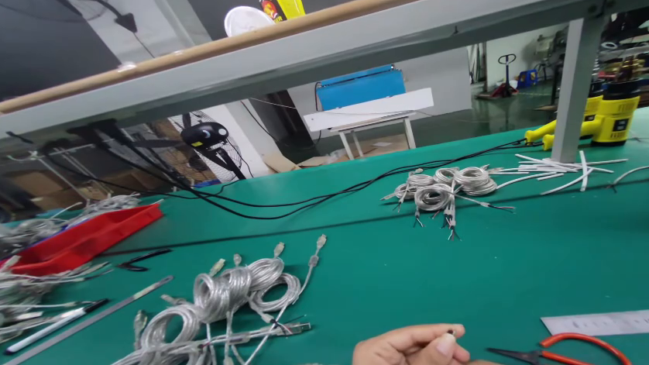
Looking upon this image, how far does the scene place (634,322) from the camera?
195 mm

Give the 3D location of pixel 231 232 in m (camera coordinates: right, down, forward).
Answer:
(-0.269, 0.199, 0.792)

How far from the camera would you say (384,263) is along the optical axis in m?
0.41

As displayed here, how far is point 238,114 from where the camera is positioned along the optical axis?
2936mm

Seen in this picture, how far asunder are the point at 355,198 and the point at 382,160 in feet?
1.05

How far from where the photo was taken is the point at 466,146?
0.84m

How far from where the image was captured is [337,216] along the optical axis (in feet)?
2.11

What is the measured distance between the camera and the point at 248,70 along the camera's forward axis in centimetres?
28.5

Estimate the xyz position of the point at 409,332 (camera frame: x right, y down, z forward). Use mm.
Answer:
(67, 155, 173)

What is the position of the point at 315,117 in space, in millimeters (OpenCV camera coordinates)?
(-56, -891, 2621)

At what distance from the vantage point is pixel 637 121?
66.9 centimetres

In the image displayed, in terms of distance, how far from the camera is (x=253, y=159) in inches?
119.21

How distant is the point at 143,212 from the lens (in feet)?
3.73
